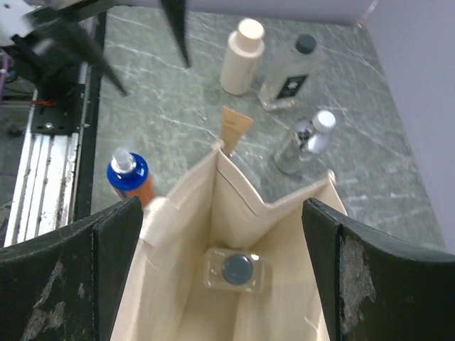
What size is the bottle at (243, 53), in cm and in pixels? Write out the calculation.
Physical size ≈ 16.0 cm
Opposite edges: (235, 95), (251, 19)
Size in the image = sqrt((251 - 235)^2 + (95 - 19)^2) = 78 px
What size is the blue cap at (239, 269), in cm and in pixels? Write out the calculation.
Physical size ≈ 3.5 cm
Opposite edges: (222, 269), (252, 269)
Size in the image = 252 - 222 = 30 px
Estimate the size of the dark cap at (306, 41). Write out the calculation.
Physical size ≈ 3.6 cm
Opposite edges: (300, 52), (311, 35)
Size in the image = sqrt((311 - 300)^2 + (52 - 35)^2) = 20 px
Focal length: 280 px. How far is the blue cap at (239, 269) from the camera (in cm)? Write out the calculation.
Distance = focal length * physical size / size in the image = 280 * 3.5 / 30 = 32.7 cm
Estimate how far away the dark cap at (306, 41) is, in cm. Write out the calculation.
Distance = focal length * physical size / size in the image = 280 * 3.6 / 20 = 50.4 cm
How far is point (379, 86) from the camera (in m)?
0.724
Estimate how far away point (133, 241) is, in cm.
13.3
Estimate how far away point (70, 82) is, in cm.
52.9
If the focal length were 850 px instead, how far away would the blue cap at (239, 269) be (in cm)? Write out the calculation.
Distance = focal length * physical size / size in the image = 850 * 3.5 / 30 = 99.2 cm
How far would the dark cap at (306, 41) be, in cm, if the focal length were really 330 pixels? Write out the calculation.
Distance = focal length * physical size / size in the image = 330 * 3.6 / 20 = 59.4 cm
